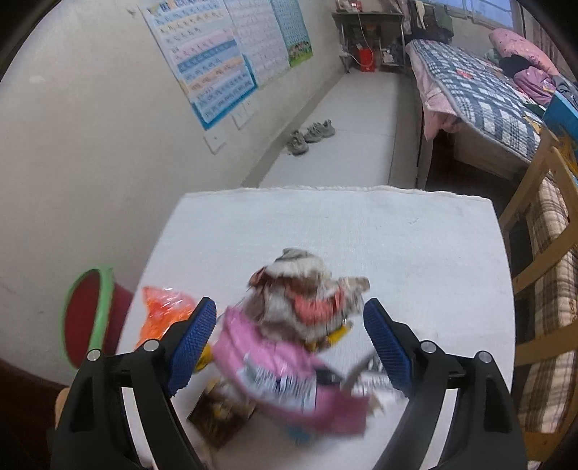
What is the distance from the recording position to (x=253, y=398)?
0.140 m

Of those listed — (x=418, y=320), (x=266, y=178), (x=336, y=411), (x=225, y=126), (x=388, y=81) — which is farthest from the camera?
(x=388, y=81)

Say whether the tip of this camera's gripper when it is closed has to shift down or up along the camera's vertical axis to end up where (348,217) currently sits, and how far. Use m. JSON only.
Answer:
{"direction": "up", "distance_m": 0.069}

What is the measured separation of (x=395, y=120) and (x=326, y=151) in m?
0.540

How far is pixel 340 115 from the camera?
4.082 ft

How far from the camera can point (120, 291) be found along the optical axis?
1.130 feet

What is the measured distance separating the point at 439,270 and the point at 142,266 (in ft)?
2.455

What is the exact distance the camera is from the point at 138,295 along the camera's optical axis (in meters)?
0.297

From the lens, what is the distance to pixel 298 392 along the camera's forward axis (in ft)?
0.418

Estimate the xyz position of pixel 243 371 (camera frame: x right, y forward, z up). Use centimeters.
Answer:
(-3.8, 15.5, -10.2)

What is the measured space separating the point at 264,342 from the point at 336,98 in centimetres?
177.0

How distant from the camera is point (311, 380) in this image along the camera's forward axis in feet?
0.428

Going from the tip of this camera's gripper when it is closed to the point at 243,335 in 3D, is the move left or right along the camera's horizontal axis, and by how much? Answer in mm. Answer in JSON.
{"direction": "left", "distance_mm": 40}

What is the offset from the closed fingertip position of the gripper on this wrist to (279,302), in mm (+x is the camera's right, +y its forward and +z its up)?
(-9, 15, -2)

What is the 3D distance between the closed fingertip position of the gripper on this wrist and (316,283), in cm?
2.3

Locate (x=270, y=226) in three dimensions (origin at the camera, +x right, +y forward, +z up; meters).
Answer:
(-0.026, 0.297, 0.024)

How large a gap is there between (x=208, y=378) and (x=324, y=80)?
1958mm

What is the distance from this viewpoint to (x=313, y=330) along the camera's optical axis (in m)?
0.149

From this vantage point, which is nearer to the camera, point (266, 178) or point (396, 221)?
point (396, 221)

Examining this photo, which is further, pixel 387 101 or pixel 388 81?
pixel 388 81

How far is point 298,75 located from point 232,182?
34.25 inches

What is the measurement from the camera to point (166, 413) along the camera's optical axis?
4.0 cm

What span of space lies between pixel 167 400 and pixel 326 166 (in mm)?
1057

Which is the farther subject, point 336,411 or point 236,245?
point 236,245

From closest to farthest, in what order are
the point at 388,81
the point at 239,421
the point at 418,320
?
the point at 239,421, the point at 418,320, the point at 388,81

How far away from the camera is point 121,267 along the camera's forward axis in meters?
0.524

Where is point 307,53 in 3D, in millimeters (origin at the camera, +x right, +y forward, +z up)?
(115, 1105, 1302)
